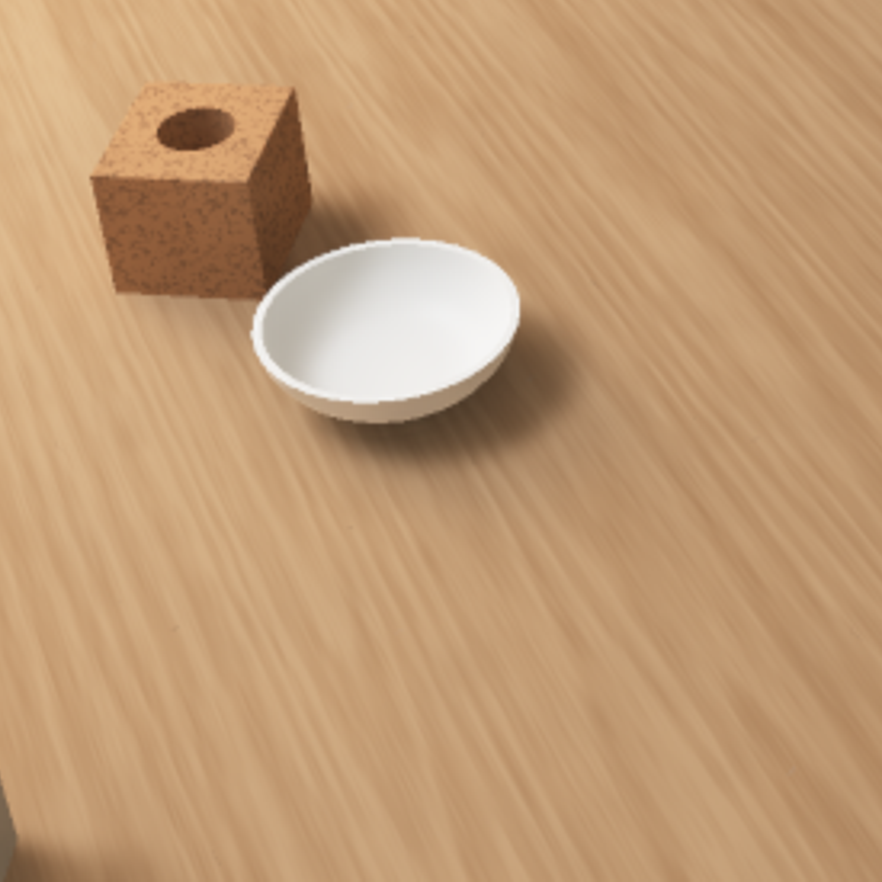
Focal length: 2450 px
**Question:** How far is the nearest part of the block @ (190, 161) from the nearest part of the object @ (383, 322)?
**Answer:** 23 mm.

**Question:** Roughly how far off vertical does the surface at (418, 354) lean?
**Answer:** 90 deg.

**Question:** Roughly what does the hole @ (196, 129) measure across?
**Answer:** 29 mm.

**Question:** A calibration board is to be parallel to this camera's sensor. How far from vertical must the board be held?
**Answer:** 40 deg.

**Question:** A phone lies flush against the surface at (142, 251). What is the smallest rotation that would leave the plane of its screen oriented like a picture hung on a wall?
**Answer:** 0 deg.

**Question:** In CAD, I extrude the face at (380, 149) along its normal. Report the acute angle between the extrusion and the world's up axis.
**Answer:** 0 deg.

